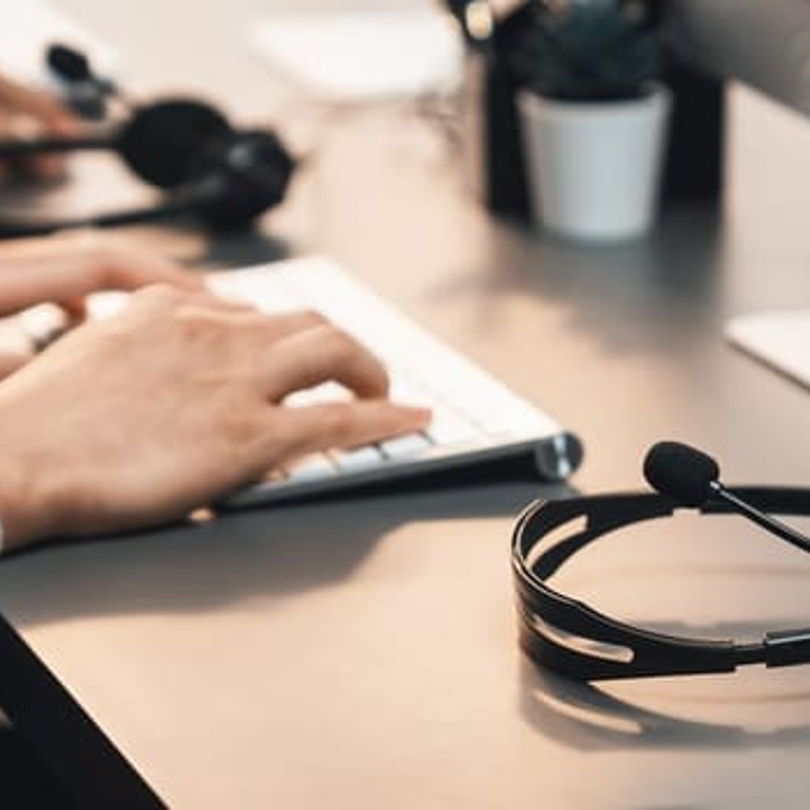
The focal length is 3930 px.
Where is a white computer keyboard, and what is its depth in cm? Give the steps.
Location: (413, 378)
Endpoints: (28, 320), (572, 470)
Size in pixels = sqrt((572 - 28)^2 + (470 - 320)^2) = 564 px
Actual size: about 22.0 cm
Depth = focal length * actual size / size in pixels = 3930 * 22.0 / 564 = 153.3 cm
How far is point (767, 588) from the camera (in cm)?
139.3
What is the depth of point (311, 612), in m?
1.384
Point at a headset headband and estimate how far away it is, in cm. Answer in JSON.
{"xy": [665, 653], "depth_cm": 130.4}
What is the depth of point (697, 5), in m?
1.814
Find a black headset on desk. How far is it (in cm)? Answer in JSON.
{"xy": [144, 144], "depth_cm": 185.2}
